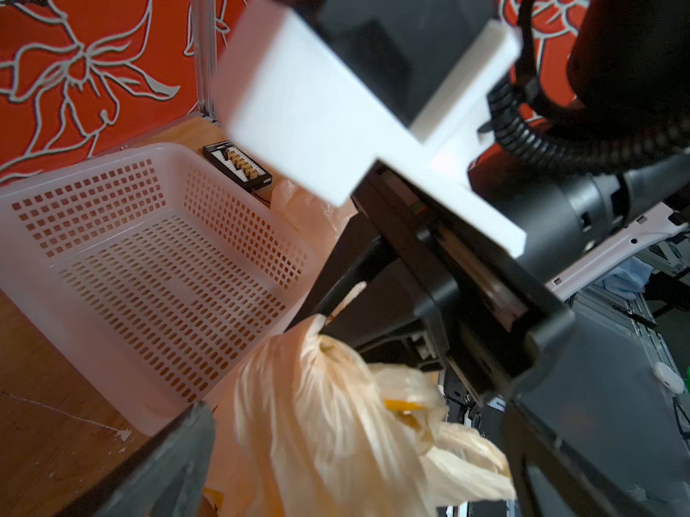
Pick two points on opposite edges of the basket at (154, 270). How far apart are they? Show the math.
Real size ≈ 27.8 cm
Opposite edges: (49, 340), (220, 172)
Apparent size = sqrt((220 - 49)^2 + (340 - 172)^2) = 240 px
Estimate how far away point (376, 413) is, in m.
0.10
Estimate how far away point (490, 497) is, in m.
0.10
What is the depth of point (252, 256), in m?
0.48
